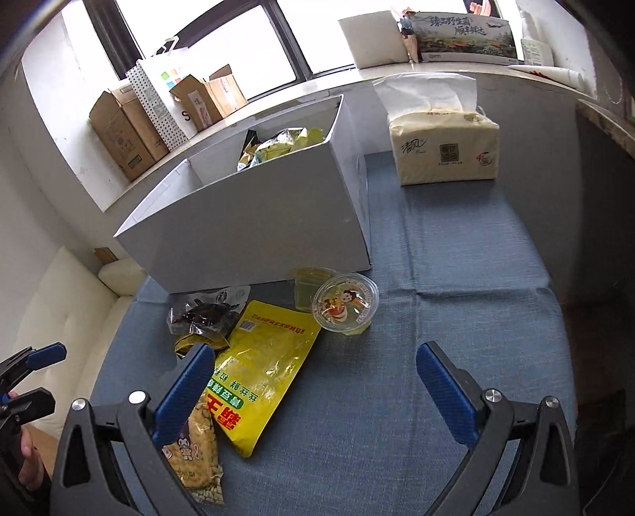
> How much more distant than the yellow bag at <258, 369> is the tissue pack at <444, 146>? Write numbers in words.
four centimetres
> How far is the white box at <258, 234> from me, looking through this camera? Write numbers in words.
twenty centimetres
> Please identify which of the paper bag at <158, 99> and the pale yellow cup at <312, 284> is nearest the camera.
the pale yellow cup
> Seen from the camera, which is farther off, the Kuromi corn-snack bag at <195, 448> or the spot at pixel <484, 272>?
the spot at pixel <484, 272>
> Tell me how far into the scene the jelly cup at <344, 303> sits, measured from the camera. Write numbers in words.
sixteen centimetres
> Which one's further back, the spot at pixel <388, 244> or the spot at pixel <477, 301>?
the spot at pixel <388, 244>
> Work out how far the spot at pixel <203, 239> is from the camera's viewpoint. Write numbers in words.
twenty-one centimetres
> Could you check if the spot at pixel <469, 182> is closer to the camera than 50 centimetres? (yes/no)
yes
